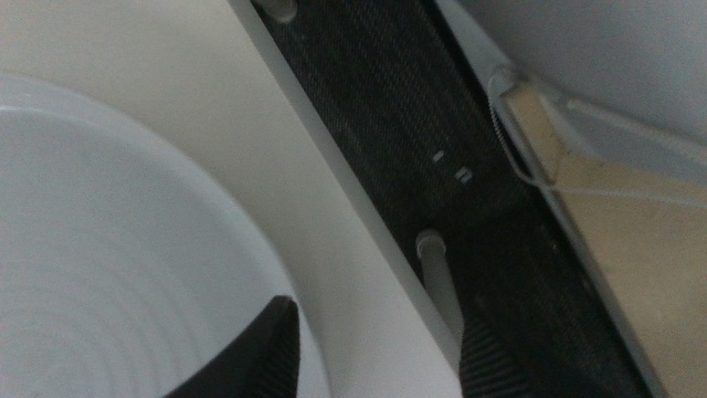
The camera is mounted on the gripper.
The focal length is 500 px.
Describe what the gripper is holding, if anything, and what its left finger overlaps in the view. It doesn't appear to be gripping anything, though its left finger overlaps the rim of the white round dish.
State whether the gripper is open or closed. The gripper is open, with its two dark fingers apart.
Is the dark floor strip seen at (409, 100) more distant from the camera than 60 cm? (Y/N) Y.
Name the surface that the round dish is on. A plain white tabletop or shelf
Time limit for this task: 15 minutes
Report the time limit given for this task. 15 minutes
